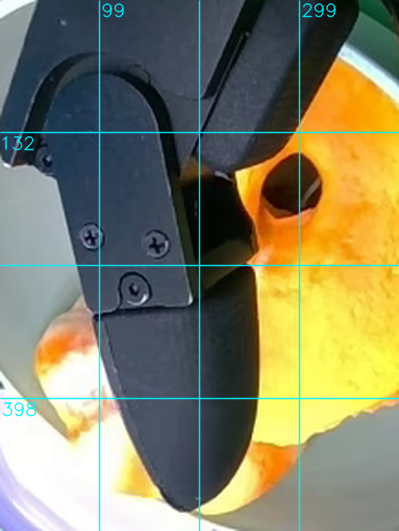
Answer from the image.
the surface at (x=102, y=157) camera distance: 113 mm.
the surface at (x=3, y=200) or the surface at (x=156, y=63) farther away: The surface at (x=3, y=200).
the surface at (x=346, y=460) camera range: 270 mm.
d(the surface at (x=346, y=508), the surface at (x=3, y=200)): 167 mm.
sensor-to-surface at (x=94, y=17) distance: 107 mm.
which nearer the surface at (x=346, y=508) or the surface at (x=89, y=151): The surface at (x=89, y=151).
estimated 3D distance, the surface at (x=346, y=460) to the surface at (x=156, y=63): 204 mm.
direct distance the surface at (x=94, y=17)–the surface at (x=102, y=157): 20 mm.
